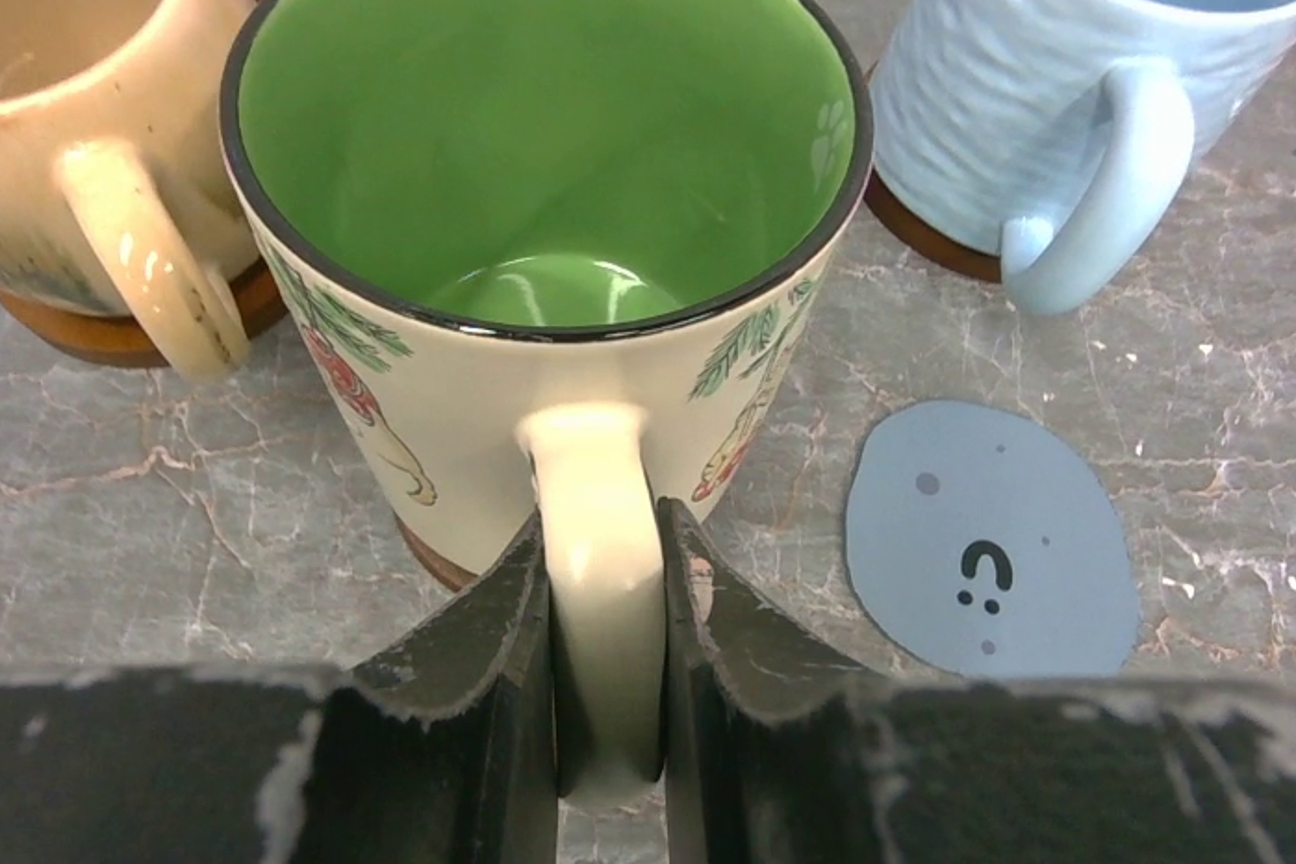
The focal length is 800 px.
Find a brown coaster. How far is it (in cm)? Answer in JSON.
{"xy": [104, 340], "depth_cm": 23.1}
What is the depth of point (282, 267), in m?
0.11
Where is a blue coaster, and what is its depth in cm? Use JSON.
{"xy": [983, 529], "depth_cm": 22.8}
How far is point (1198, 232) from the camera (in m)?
0.28
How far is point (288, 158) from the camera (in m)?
0.14
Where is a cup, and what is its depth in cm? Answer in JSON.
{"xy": [553, 158], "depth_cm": 19.7}
